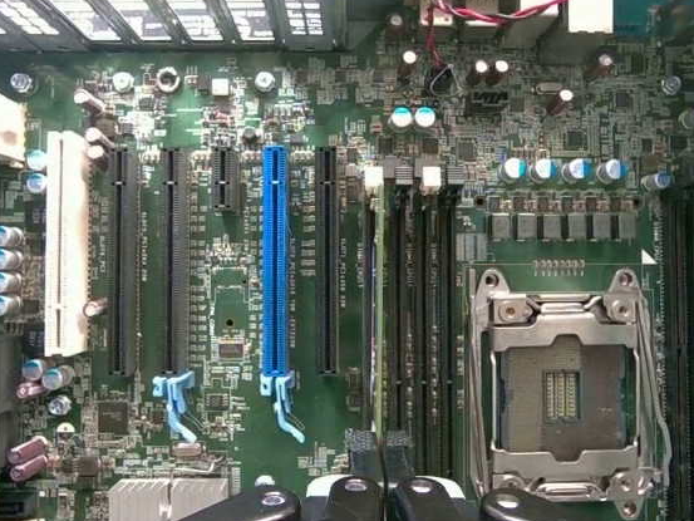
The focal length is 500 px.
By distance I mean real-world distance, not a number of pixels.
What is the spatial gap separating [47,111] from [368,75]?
0.441ft

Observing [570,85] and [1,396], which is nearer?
[1,396]

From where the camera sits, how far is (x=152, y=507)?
19.1 cm

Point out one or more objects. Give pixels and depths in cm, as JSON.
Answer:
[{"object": "ram", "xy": [370, 308], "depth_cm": 20.2}, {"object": "CPU socket", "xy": [562, 388], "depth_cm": 20.0}, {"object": "long blue slot strip", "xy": [276, 257], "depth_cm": 19.8}]

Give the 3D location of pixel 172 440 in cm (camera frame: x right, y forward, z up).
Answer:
(-7.1, 20.1, -7.3)

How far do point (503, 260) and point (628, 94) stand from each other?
89mm

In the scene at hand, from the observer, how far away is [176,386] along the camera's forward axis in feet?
0.623

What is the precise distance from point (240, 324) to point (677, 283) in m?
0.182

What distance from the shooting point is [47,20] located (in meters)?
0.184

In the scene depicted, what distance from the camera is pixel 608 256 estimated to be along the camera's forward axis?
0.204 metres

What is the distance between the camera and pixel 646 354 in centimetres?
20.0

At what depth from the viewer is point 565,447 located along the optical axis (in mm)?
199

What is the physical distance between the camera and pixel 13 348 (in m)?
0.194

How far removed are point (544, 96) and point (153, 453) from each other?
21.9cm

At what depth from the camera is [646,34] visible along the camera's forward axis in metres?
0.207

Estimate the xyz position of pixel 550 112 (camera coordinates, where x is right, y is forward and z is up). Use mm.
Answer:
(85, 205, 62)
